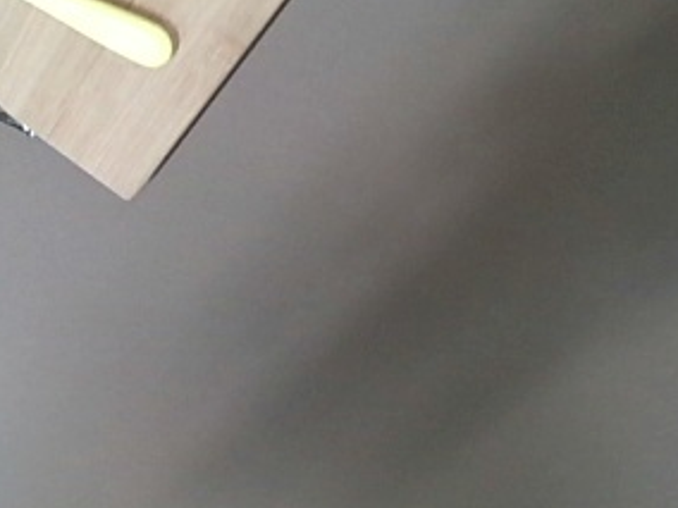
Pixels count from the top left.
Input: Compute the depth of the spot at 376,258 in camera coordinates. Give it in cm.
Output: roughly 48 centimetres
Input: What distance is there between the spot at 473,256 and the spot at 333,51? Give it in cm.
Output: roughly 13 centimetres
Input: How far does the camera sit from the spot at 473,256? Give it in cm.
Output: roughly 47 centimetres
Input: Depth of the spot at 588,413 from the viewer? Give it in cm.
Output: roughly 51 centimetres
